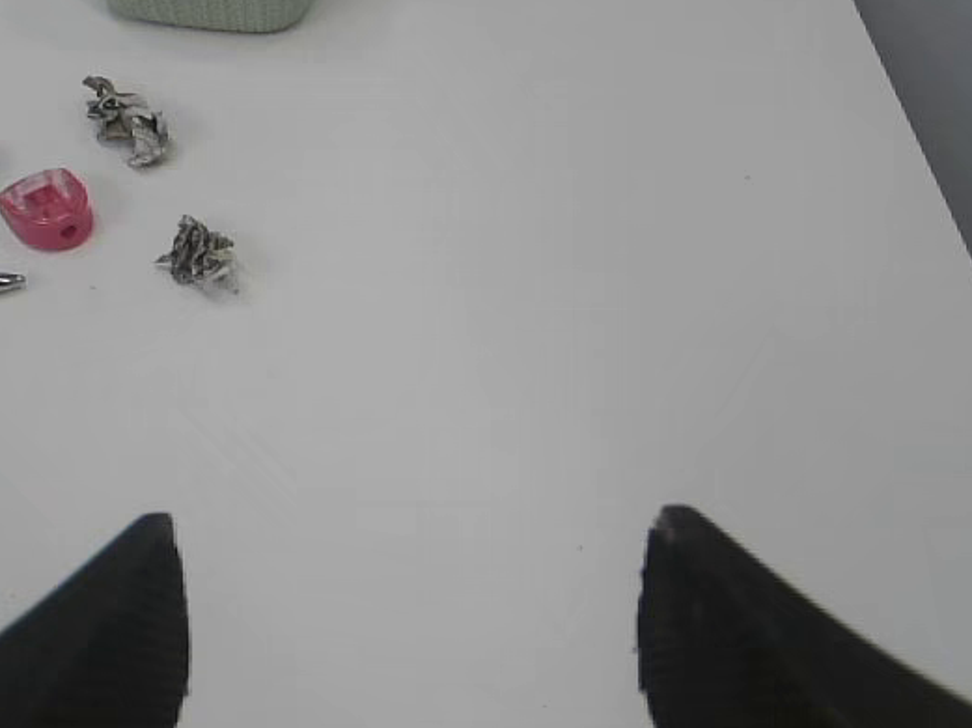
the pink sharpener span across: 3.6cm.
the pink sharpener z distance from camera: 43.3cm.
